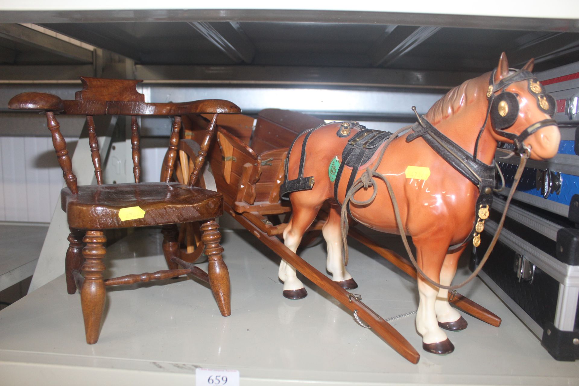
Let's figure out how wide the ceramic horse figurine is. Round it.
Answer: I'd say 0.29 m.
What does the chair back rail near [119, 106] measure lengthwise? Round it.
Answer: Looks like 0.25 m.
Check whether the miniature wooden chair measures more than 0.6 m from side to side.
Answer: no
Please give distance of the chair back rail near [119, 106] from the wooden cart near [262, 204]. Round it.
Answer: I'd say 0.20 m.
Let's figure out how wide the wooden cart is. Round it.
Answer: Something like 0.23 m.
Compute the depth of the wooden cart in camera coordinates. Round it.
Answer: Looks like 0.63 m.
